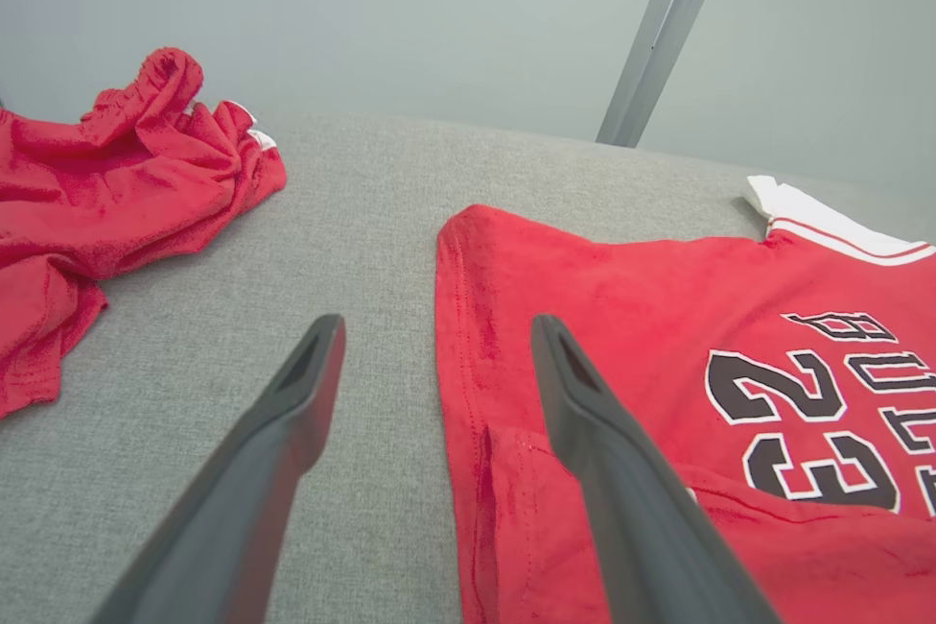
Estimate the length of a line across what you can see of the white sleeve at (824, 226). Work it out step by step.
True span ≈ 13.1 cm
Edge pixels: (745, 193), (908, 262)
Span in the image = sqrt((908 - 745)^2 + (262 - 193)^2) = 177 px
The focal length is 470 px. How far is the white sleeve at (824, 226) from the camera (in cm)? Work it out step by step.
Depth = focal length * true span / span in the image = 470 * 13.1 / 177 = 34.8 cm
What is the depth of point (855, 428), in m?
0.23
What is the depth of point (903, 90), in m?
0.70
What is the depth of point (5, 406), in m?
0.18
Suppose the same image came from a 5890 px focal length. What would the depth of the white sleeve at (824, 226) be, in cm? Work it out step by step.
Depth = focal length * true span / span in the image = 5890 * 13.1 / 177 = 435.9 cm
